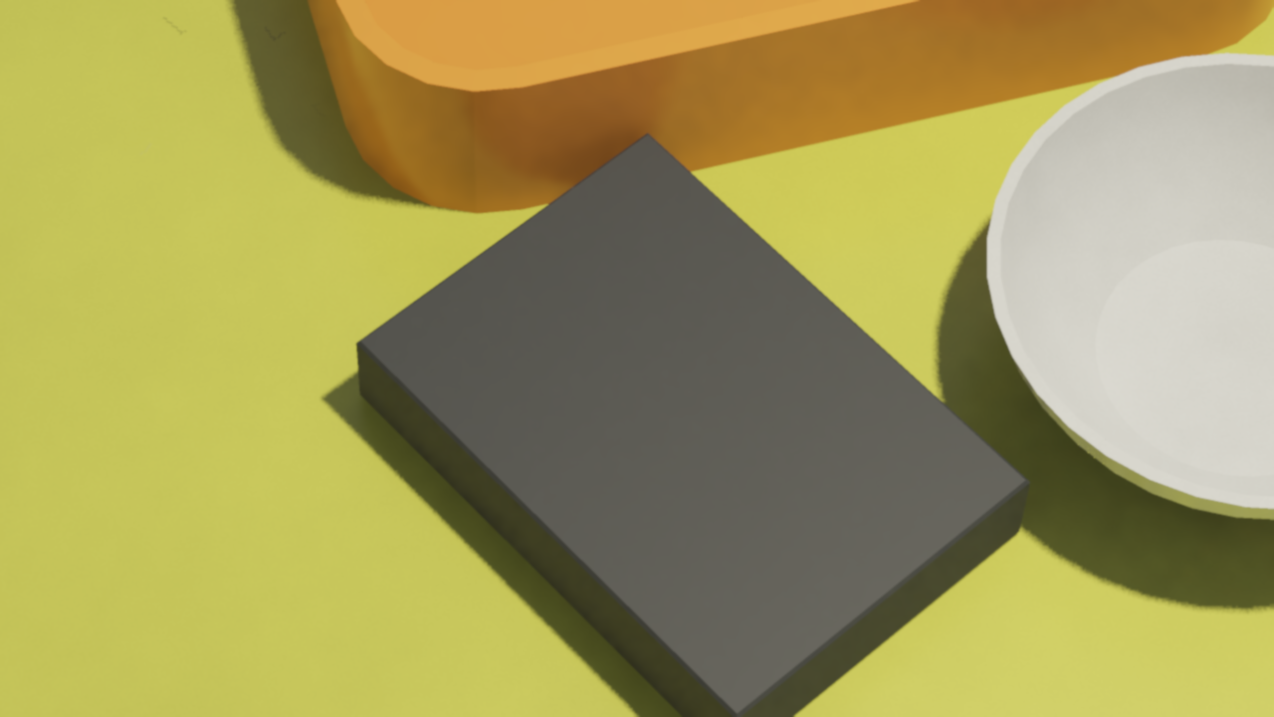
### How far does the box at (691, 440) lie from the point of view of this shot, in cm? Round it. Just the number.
82

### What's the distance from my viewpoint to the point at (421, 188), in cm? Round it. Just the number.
88

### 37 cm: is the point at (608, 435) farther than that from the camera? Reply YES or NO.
YES.

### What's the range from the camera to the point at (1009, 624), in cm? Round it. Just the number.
83

